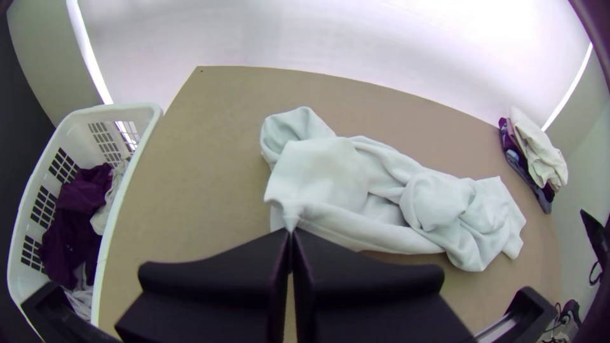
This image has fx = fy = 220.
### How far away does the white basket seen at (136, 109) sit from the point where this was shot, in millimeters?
About 381 mm from the camera.

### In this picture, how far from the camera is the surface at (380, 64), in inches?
Somewhere near 18.0 in.

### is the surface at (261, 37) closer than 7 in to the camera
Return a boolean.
false

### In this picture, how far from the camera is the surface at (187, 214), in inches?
About 10.4 in.

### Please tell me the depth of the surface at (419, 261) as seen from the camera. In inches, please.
Close to 9.7 in.

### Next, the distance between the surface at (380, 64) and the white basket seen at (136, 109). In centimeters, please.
Roughly 58.1 cm in a straight line.

